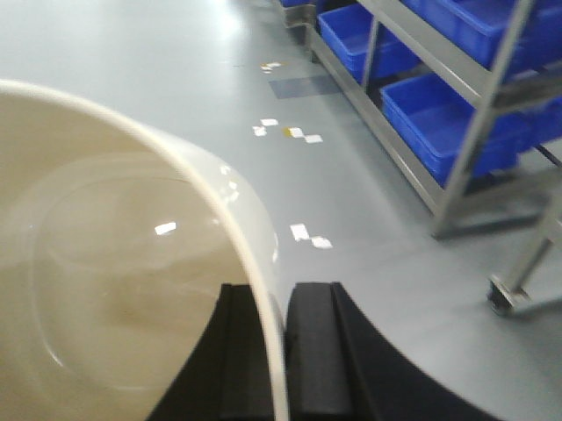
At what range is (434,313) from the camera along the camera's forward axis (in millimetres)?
1240

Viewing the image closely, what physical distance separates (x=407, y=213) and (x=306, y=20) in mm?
1303

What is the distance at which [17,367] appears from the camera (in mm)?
172

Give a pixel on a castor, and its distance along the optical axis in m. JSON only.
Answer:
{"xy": [502, 296], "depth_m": 1.261}

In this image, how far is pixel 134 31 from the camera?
250.1 centimetres

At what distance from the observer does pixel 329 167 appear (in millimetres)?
1690

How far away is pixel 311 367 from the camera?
0.276 ft

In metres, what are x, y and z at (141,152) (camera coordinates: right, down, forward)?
(-0.051, -0.016, 0.157)

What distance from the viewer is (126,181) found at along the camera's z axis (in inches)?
6.60

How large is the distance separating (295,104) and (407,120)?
0.66m

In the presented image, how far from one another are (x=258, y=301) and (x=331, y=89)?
2.13m

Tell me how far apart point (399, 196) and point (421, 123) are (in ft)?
1.00

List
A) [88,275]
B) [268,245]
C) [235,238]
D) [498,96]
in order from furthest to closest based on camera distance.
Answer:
[498,96], [88,275], [268,245], [235,238]

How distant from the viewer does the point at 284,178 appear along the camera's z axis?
1634mm

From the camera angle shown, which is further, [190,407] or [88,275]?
[88,275]

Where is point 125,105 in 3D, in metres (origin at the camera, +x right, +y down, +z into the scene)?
(-0.702, -0.403, 1.948)

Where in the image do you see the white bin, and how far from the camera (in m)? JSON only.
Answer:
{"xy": [115, 264], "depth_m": 0.177}

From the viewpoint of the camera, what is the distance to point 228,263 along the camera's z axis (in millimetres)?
169
